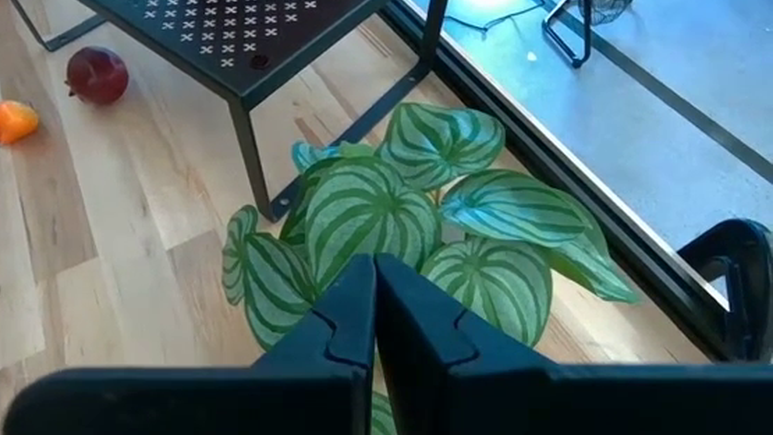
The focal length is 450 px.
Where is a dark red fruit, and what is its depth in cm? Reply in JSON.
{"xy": [98, 75], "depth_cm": 38.0}
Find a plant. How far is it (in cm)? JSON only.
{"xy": [411, 225], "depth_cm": 18.3}
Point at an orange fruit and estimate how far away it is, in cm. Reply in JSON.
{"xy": [13, 121], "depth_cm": 36.4}
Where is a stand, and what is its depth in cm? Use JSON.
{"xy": [236, 17], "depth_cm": 25.3}
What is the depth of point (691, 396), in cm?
3.6
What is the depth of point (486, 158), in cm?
18.6
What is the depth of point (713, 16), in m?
1.83
